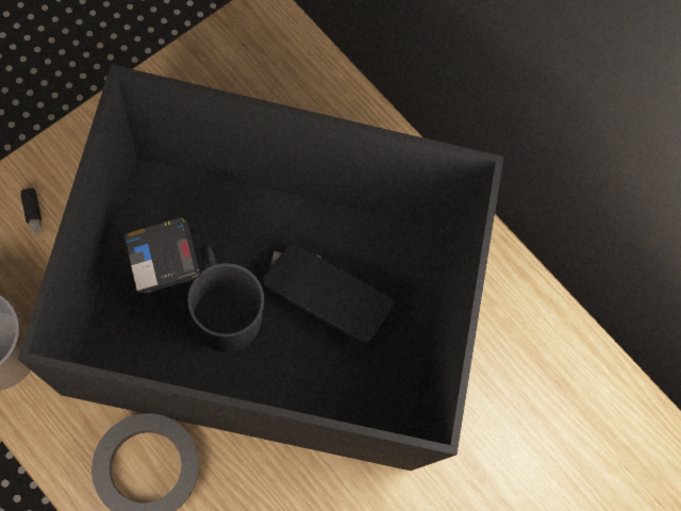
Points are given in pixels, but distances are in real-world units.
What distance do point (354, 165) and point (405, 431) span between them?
12.16 inches

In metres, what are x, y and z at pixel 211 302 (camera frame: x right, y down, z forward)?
(-0.150, 0.055, 1.051)

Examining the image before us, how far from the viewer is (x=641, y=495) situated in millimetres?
1051

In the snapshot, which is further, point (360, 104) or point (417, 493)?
point (360, 104)

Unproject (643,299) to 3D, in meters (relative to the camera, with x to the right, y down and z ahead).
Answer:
(0.400, 0.058, 1.200)

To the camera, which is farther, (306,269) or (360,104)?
(360,104)

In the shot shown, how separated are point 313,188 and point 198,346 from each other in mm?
227

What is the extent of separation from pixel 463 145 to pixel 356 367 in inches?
16.54

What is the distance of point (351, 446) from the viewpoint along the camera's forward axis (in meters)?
0.918

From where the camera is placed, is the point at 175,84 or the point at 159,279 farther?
the point at 159,279

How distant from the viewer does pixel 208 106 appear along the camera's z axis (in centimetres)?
92.2

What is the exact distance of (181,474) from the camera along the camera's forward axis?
0.975m

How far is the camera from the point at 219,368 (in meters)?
1.034

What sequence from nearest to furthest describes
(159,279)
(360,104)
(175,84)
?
(175,84) < (159,279) < (360,104)

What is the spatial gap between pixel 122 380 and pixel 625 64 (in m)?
0.587

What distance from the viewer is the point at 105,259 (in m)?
1.044

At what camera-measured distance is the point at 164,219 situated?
1.077 meters

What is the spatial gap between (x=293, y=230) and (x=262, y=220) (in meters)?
0.039

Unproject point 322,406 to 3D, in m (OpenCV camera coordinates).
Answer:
(-0.020, 0.172, 1.035)

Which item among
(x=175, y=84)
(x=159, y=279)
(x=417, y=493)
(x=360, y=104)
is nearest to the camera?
(x=175, y=84)

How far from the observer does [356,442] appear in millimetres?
876

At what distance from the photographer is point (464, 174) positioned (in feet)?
3.122

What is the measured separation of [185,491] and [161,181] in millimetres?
365
